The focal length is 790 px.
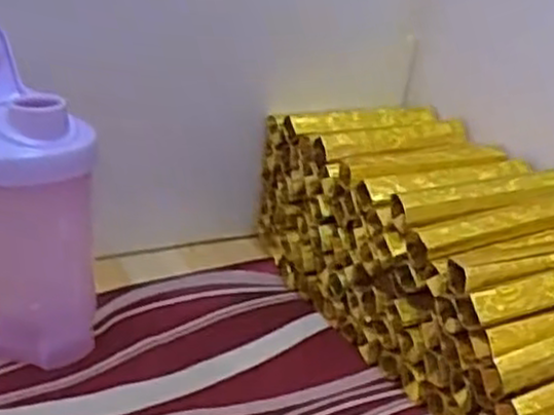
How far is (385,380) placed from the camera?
1.692 ft

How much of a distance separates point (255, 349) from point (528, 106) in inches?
15.35

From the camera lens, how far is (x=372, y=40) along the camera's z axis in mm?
702

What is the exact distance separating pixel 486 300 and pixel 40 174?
0.27 metres

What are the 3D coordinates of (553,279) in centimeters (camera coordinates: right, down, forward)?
(16.2, 4.2, 45.6)

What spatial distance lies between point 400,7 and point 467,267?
0.27 meters

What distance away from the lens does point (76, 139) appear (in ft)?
1.57

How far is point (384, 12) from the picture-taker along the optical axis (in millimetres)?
650

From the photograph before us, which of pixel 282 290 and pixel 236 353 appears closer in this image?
pixel 236 353

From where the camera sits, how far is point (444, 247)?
48.2 cm

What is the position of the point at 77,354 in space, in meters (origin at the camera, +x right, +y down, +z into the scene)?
(-0.133, 0.098, 0.538)

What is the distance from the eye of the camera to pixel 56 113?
0.48 metres

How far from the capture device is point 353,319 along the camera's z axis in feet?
1.83

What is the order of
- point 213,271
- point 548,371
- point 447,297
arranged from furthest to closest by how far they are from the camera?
1. point 213,271
2. point 447,297
3. point 548,371

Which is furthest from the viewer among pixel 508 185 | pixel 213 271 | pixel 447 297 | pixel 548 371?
pixel 213 271

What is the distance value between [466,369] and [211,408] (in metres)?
0.16

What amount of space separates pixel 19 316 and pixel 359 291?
9.32 inches

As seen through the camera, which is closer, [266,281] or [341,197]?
[341,197]

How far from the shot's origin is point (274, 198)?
65.7cm

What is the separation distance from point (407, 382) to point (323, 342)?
0.268 ft

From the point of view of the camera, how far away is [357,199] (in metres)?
0.55

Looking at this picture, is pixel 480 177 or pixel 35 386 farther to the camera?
pixel 480 177

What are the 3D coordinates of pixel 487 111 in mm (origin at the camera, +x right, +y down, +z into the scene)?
(207, -95, 772)
